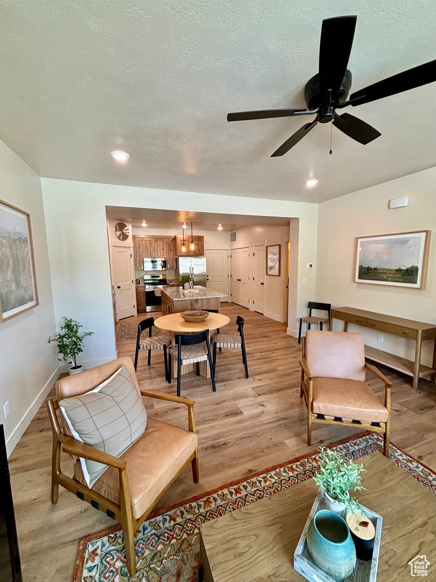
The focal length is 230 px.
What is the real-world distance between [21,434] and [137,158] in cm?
294

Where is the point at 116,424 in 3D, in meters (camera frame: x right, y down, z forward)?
(-0.59, 0.76, 1.32)

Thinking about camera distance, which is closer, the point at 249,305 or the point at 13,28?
the point at 13,28

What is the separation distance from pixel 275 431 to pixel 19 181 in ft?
11.7

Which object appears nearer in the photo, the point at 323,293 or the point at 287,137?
the point at 287,137

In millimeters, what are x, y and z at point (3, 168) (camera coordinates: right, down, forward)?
(-1928, -1096, 2066)

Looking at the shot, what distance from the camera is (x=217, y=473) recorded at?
1725mm

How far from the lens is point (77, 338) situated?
3.06 m

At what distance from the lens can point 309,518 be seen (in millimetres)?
980

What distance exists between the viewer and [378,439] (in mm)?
2051

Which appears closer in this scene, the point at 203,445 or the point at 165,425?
the point at 165,425

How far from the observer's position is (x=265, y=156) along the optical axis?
2.47 metres

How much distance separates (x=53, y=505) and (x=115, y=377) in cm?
94

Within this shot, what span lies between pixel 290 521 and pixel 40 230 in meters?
3.67

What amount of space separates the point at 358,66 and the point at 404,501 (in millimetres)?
2378

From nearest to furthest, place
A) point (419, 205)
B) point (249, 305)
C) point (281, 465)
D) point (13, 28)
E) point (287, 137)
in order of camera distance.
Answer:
point (13, 28) → point (281, 465) → point (287, 137) → point (419, 205) → point (249, 305)

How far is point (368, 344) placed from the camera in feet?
12.4

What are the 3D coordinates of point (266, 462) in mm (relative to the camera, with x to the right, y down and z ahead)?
(383, 1346, 1813)

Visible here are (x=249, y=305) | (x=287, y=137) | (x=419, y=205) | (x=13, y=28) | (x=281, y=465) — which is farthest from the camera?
(x=249, y=305)

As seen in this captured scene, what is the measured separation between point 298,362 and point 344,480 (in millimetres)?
2850

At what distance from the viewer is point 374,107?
5.52 feet

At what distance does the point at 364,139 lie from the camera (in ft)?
5.31

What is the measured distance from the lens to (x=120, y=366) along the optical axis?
5.46ft
